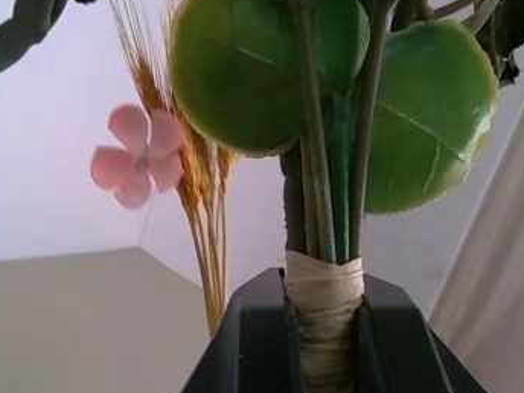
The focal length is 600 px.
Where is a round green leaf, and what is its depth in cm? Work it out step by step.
Location: (439, 86)
Endpoints: (424, 202), (446, 22)
Span in pixels = √((446 - 424)² + (202 - 22)²) = 181 px
Actual span ≈ 2.6 cm
Depth = focal length × actual span / span in pixels = 600 × 2.6 / 181 = 8.6 cm
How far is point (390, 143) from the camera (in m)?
0.08
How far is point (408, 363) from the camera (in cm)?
7.0
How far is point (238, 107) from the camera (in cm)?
8.2
